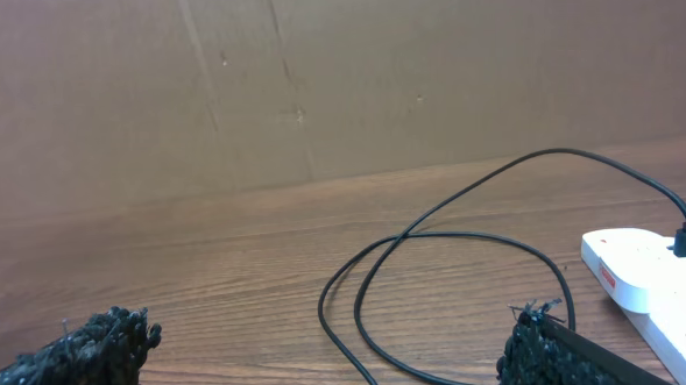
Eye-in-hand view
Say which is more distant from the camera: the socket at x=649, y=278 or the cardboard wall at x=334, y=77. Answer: cardboard wall
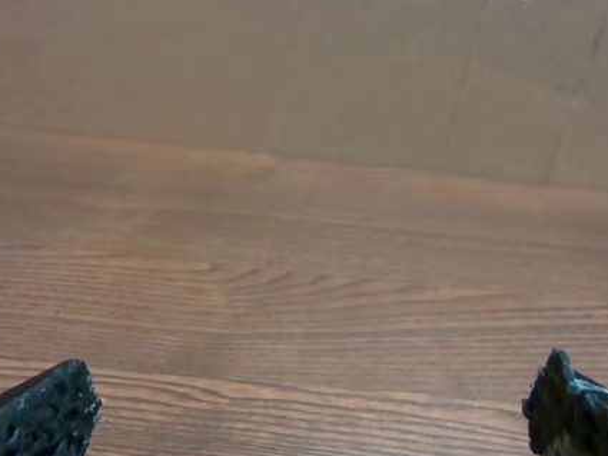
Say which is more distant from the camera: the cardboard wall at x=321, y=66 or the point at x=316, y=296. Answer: cardboard wall at x=321, y=66
